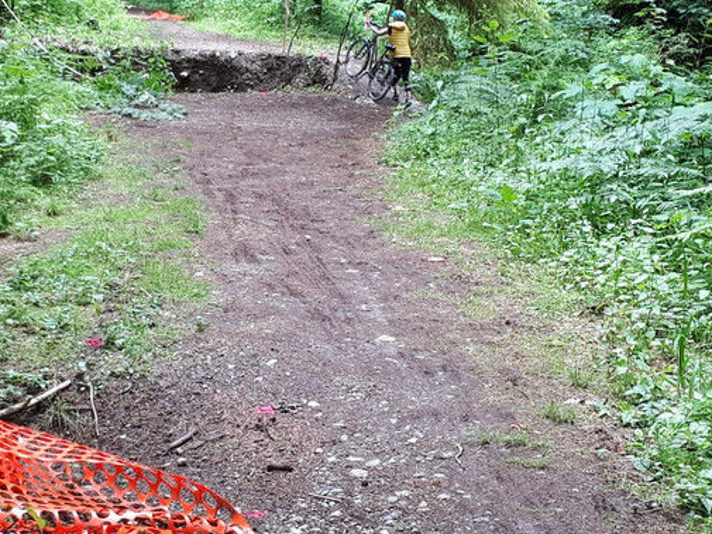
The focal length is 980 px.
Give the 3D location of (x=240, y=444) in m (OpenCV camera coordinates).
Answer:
(-0.53, 0.80, 4.46)

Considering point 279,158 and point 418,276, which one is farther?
point 279,158

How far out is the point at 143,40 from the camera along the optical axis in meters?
16.7

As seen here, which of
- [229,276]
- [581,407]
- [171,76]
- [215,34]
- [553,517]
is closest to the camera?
[553,517]

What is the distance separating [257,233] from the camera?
25.9 feet

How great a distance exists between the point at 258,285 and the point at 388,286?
34.6 inches

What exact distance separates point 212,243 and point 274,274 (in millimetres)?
827

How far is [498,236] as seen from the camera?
7677 millimetres

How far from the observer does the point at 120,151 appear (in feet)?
34.7

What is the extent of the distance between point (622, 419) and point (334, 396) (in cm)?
133

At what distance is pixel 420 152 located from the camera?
429 inches

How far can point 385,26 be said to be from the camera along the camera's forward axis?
626 inches

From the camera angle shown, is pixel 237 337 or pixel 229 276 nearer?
pixel 237 337

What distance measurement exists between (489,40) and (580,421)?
30.3ft

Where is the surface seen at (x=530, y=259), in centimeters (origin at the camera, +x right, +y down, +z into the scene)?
(120, -6, 714)

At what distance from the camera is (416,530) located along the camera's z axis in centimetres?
388

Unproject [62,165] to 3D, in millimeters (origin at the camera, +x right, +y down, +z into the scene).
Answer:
(-2759, -949, 8900)

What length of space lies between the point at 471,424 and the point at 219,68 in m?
13.5

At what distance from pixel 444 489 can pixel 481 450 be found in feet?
1.30

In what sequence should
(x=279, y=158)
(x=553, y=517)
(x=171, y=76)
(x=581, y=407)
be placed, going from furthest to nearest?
1. (x=171, y=76)
2. (x=279, y=158)
3. (x=581, y=407)
4. (x=553, y=517)

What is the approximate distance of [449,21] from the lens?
1597 centimetres

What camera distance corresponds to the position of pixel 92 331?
5415 millimetres

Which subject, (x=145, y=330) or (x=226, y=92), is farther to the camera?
(x=226, y=92)
